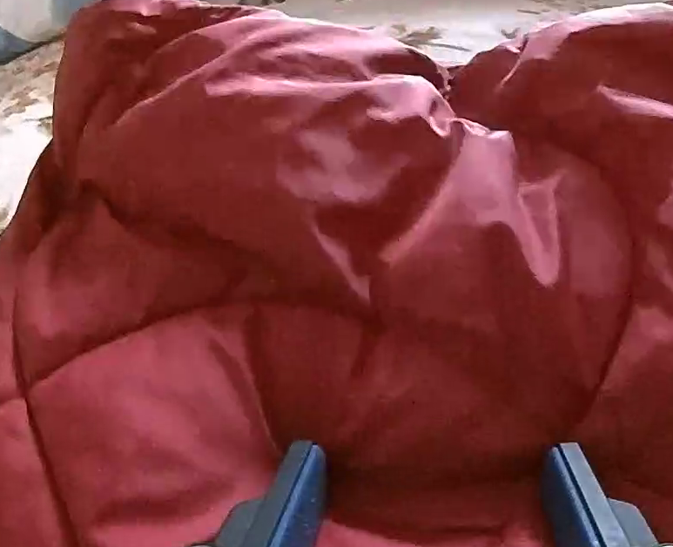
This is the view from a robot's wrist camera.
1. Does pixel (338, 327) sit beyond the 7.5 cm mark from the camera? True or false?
True.
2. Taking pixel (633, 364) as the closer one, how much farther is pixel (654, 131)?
2 cm.
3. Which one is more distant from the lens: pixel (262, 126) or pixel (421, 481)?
Pixel (262, 126).
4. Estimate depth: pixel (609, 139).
14 cm.
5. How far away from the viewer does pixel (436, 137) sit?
15 cm.
